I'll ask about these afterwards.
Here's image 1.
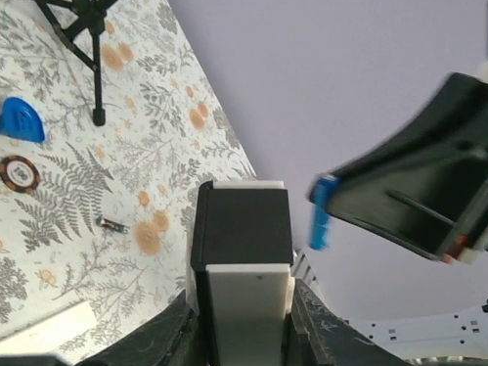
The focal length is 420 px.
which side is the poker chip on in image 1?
left

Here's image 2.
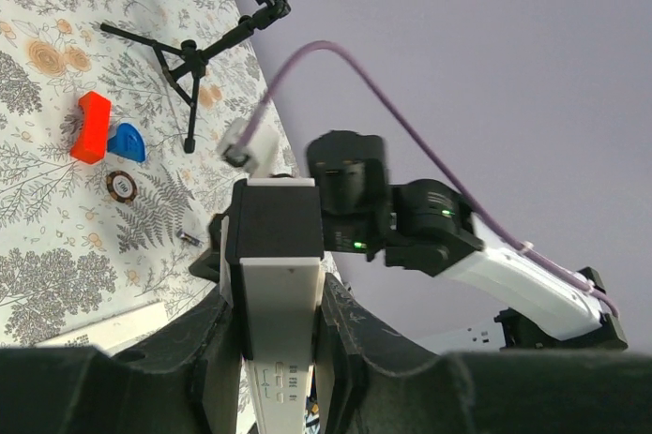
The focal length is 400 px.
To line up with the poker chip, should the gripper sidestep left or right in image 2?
left

